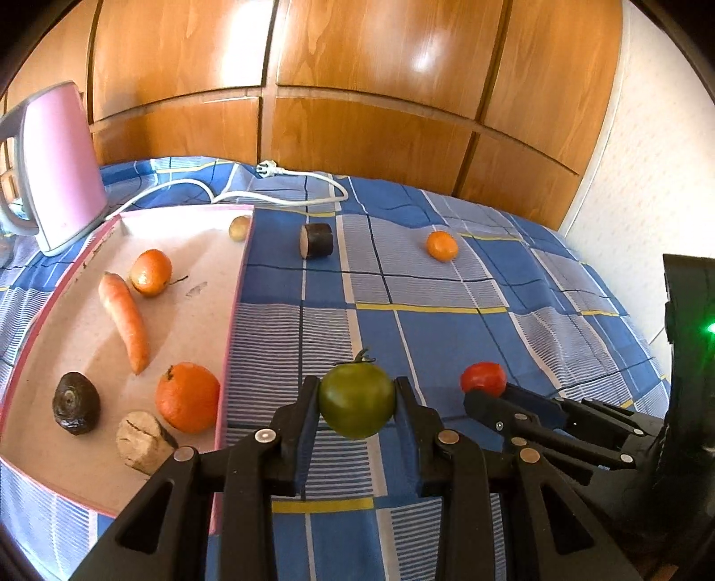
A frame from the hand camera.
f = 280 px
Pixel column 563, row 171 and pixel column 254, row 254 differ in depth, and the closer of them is pixel column 254, row 254.
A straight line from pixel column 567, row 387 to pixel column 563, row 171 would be 23.6 in long.
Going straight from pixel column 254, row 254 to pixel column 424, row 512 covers 10.2 in.
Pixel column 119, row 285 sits 6.2 in from the camera.
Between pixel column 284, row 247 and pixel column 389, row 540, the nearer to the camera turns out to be pixel column 389, row 540.
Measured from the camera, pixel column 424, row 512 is 4.7 in away.
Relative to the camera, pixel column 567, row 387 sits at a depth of 7.5 in.
